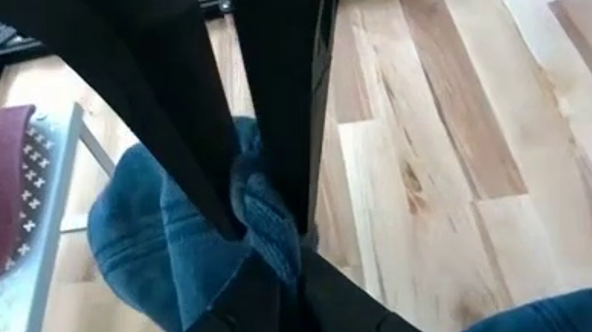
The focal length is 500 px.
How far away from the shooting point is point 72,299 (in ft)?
1.311

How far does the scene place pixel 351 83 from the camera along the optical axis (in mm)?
509

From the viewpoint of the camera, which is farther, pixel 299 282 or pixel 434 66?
pixel 434 66

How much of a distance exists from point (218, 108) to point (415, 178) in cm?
34.0

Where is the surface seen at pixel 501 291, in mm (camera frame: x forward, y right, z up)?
(363, 144, -90)

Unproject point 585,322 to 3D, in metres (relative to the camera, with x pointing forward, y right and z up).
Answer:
(0.309, 0.172, -0.094)

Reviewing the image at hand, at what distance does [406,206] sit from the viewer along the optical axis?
1.357ft

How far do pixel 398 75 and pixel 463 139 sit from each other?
9.8 cm

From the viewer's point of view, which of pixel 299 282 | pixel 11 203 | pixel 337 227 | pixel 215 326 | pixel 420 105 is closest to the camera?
pixel 215 326

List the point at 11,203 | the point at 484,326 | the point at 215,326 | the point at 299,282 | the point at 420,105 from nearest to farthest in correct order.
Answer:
1. the point at 215,326
2. the point at 299,282
3. the point at 11,203
4. the point at 484,326
5. the point at 420,105

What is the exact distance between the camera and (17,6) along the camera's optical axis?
0.270ft

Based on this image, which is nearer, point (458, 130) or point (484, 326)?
point (484, 326)

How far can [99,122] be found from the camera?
0.528 m

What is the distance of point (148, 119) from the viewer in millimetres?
98

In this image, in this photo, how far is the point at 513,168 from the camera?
42.2 centimetres

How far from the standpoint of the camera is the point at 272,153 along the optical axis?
99mm

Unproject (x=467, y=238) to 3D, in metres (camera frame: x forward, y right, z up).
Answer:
(0.390, 0.129, -0.056)

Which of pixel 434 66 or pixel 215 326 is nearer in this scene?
pixel 215 326

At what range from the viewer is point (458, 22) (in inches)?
21.28

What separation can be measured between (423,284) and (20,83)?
526mm

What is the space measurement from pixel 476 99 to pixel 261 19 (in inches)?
16.74

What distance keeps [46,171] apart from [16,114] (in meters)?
0.038

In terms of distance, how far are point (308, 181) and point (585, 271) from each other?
33.6 cm
